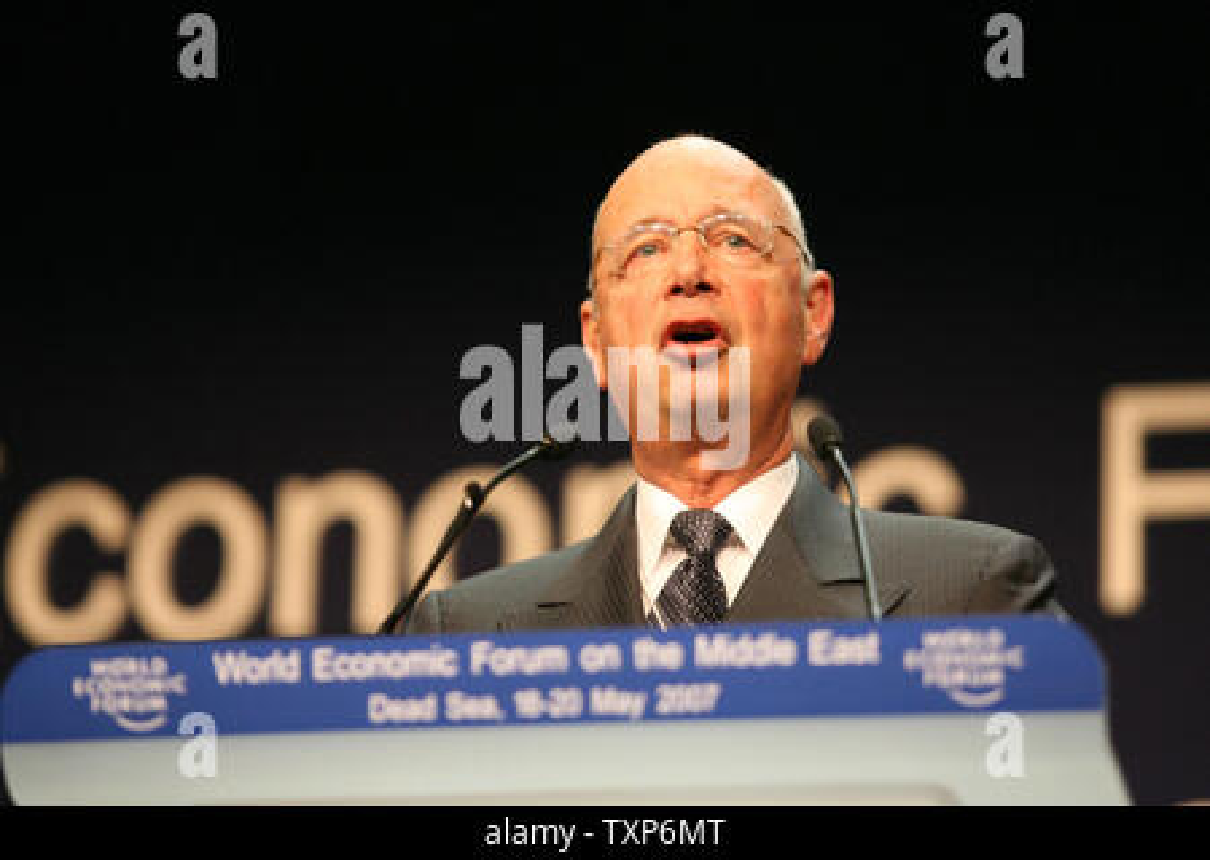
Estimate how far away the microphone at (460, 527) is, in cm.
444.8
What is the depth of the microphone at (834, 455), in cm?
445.2
